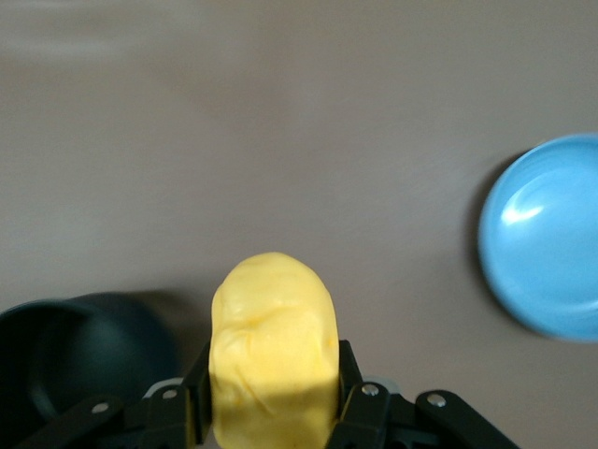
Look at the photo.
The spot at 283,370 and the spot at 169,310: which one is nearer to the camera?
The spot at 283,370.
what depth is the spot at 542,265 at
36.2 centimeters.
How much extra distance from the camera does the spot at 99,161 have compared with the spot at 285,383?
25.4 centimeters.
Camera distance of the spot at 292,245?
37.6 centimeters.
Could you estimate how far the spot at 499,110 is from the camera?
37.7 centimeters.
